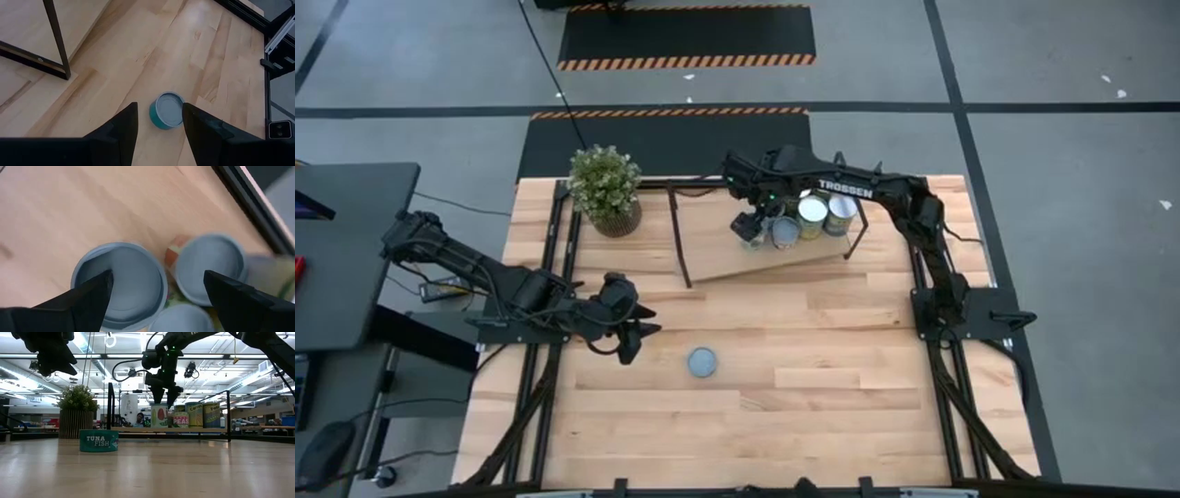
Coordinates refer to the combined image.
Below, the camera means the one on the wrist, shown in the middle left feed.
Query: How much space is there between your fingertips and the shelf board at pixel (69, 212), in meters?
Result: Around 0.136 m
